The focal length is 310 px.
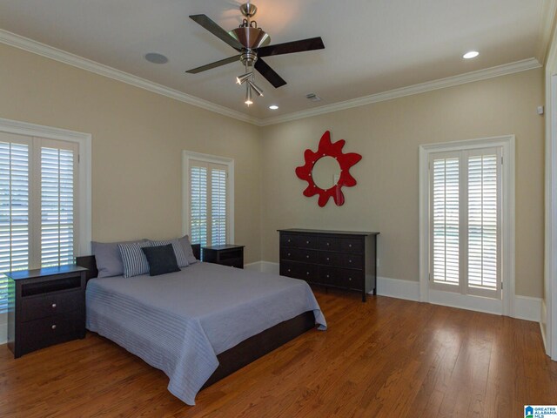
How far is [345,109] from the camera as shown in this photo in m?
5.16

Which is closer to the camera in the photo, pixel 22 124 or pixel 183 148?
pixel 22 124

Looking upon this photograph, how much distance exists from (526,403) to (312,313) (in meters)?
1.89

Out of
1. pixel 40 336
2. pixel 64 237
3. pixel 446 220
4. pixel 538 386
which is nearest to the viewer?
pixel 538 386

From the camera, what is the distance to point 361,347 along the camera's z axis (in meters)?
3.05

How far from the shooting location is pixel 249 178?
6.02 metres

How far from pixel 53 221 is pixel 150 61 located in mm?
2143

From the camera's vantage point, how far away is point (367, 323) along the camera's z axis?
12.0ft

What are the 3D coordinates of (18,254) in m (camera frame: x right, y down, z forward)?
(-2.68, 0.47, 3.24)

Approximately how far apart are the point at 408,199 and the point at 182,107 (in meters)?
3.67

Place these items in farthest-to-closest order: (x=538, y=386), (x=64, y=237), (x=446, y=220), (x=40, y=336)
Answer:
(x=446, y=220) > (x=64, y=237) > (x=40, y=336) > (x=538, y=386)

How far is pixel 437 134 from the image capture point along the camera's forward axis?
4.32m

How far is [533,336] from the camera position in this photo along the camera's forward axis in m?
3.24

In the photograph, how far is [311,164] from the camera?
5.53 metres

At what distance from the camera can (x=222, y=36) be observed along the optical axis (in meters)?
2.34

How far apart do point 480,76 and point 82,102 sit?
4.91m

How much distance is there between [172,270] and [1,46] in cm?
287

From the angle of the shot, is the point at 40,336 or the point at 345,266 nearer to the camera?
the point at 40,336

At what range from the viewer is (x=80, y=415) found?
6.72 ft

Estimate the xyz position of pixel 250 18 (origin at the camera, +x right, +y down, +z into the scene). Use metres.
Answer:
(-0.25, -1.68, 2.78)

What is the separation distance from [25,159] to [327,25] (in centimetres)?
337

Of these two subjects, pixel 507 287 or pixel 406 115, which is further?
pixel 406 115

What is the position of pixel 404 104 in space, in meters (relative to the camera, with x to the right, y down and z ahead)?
(1.84, -1.54, 4.61)
